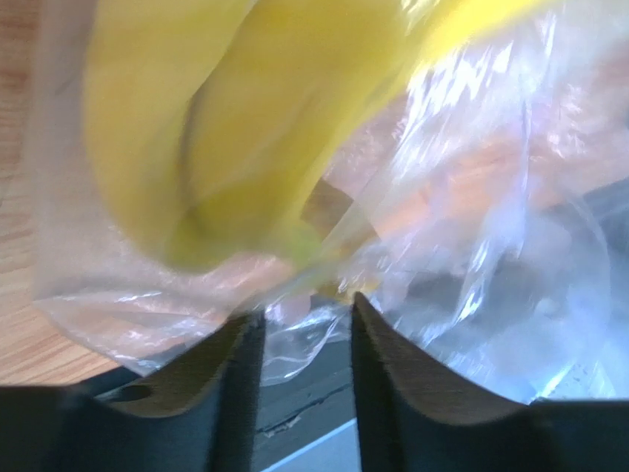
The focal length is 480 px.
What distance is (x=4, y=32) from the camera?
0.11m

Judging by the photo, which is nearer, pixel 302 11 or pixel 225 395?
pixel 225 395

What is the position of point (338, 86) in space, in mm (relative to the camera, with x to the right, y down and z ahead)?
(8, -48, 154)

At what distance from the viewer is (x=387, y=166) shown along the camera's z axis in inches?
7.25

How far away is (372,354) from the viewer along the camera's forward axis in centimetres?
9.9

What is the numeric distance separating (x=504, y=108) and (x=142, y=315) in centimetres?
16.5

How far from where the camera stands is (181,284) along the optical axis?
0.17 m

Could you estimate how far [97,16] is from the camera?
0.12m

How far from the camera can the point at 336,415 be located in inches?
13.87

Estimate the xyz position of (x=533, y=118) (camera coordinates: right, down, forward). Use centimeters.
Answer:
(9.7, -5.2, 21.3)

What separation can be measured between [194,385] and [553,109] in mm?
206

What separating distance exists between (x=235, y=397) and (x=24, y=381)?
13.5 centimetres

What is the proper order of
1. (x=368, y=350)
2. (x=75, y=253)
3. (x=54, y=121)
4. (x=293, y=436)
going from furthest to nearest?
(x=293, y=436)
(x=75, y=253)
(x=54, y=121)
(x=368, y=350)

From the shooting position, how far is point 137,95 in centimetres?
13.2

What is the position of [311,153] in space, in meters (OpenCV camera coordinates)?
(-0.001, -0.028, 0.161)

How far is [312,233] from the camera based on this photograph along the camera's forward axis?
17.2 cm

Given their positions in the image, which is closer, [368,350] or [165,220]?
[368,350]

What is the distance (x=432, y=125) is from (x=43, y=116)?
130mm

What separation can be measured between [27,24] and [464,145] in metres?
0.16

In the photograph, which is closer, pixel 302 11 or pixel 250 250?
pixel 302 11

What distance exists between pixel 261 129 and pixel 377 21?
1.89 inches

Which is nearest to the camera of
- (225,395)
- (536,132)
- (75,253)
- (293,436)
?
(225,395)

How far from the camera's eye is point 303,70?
148 mm
